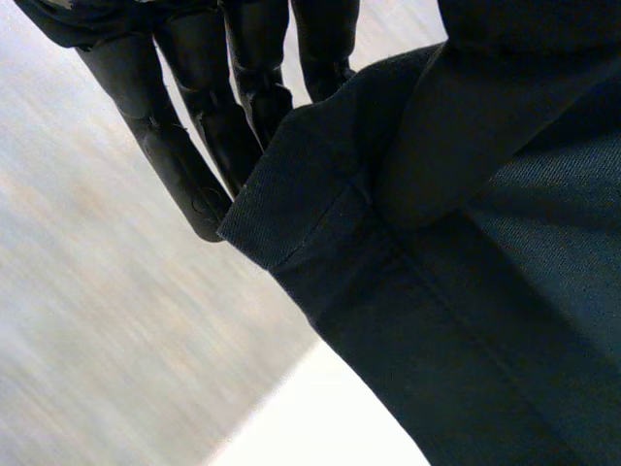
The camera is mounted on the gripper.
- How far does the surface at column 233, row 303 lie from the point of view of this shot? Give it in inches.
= 22.6
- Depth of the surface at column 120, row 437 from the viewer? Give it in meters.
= 0.514
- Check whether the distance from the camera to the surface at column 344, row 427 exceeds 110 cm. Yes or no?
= No
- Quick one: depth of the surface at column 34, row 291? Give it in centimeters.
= 48.7
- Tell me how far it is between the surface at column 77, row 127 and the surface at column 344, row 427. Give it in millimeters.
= 524
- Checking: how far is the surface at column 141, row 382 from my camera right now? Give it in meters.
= 0.526
